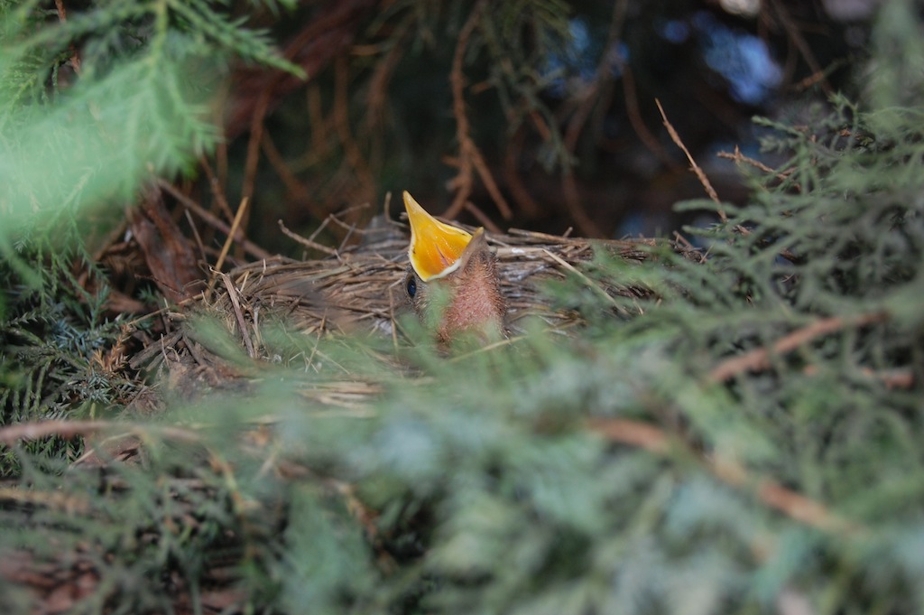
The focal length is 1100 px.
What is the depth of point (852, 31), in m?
0.357
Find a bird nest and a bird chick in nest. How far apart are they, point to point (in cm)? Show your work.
Bird nest: pixel (361, 303), depth ≈ 28.0 cm
Bird chick in nest: pixel (452, 278), depth ≈ 25.8 cm
Offset across the image ≈ 2.4 cm
Depth offset = 28.0 - 25.8 = 2.2 cm
Total distance = sqrt(offset across the image^2 + depth offset^2) = sqrt(2.4^2 + 2.2^2) = 3.3 cm
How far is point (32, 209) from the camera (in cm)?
21.0
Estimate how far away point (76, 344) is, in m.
0.223
